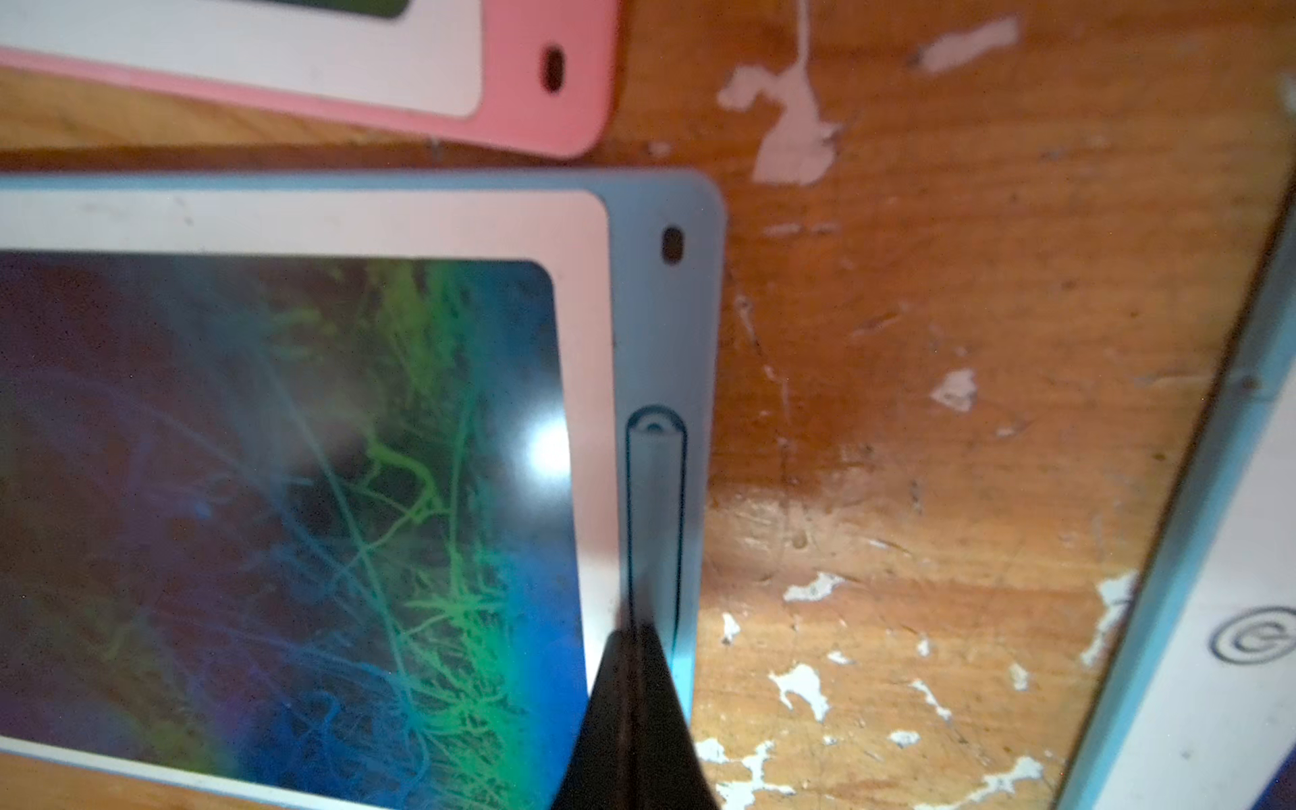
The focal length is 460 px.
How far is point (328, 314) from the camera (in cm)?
7.3
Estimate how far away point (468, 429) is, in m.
0.080
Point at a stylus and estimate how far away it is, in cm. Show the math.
Pixel: (655, 518)
Opposite edges: (628, 534), (682, 534)
Span in the image = 682 - 628 = 54 px
Actual span ≈ 1.0 cm
Distance = focal length × actual span / span in the image = 460 × 1.0 / 54 = 8.5 cm
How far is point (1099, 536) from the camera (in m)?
0.078
